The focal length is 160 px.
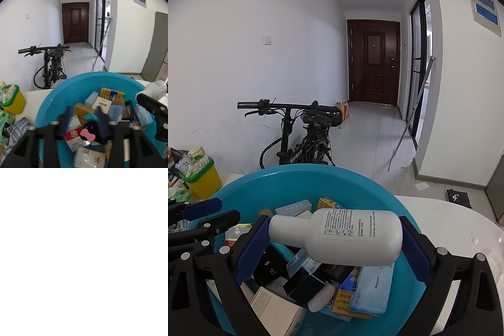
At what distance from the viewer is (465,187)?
1.314m

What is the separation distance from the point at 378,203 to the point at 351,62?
3.887 metres

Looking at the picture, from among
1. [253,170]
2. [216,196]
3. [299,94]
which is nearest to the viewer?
[216,196]

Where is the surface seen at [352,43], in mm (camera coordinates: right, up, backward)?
(398, 2869, -2833)

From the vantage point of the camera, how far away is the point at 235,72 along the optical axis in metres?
0.663

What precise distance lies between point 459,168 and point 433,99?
73.0cm

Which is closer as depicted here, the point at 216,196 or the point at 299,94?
the point at 216,196

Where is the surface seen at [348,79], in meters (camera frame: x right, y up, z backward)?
(0.309, 2.109, -3.380)

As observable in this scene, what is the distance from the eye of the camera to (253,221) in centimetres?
26.2

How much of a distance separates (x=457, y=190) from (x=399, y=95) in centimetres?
270.1

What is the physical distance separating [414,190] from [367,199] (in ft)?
4.289

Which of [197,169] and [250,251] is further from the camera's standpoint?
[197,169]

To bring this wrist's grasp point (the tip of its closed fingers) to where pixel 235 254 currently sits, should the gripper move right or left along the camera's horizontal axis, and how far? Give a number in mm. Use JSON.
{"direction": "left", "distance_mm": 53}

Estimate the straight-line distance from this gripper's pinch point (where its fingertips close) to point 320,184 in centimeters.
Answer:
15.5

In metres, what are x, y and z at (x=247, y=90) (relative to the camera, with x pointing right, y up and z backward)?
(-0.555, 0.496, -0.815)

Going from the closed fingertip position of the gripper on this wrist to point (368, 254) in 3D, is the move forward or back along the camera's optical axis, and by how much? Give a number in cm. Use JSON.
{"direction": "back", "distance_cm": 4.6}

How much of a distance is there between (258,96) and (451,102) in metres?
1.457

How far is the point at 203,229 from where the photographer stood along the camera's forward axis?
0.091 meters

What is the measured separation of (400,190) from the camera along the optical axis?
1.359m

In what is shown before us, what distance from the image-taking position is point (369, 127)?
250.3 cm

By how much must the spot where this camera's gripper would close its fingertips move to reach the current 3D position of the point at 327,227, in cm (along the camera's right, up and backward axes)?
(-0.3, 0.5, 3.7)

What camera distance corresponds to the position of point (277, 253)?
0.195m

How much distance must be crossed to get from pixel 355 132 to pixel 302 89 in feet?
3.605

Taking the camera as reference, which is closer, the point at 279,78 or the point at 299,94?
the point at 279,78

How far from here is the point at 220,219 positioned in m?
0.120

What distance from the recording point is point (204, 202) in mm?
136

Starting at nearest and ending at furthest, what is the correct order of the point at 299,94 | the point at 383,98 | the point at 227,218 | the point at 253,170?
the point at 227,218 → the point at 253,170 → the point at 299,94 → the point at 383,98
